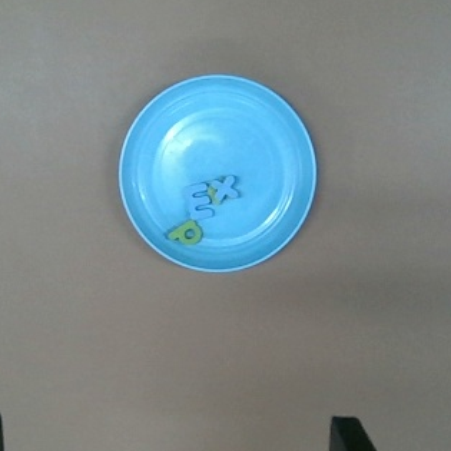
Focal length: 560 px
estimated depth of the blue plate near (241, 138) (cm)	57.6
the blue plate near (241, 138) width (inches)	7.9
